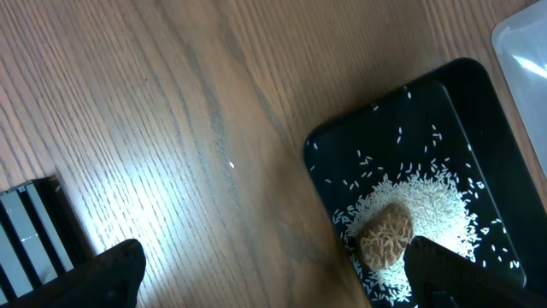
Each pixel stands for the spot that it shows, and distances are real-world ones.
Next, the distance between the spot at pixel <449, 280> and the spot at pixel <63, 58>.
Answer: About 306 millimetres
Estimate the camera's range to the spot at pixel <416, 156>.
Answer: About 279 millimetres
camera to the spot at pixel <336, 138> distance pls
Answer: About 269 millimetres
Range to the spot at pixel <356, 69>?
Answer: About 271 millimetres
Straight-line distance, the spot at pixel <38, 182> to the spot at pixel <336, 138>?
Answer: About 260 millimetres
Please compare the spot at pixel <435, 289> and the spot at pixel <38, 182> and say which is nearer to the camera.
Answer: The spot at pixel <435, 289>
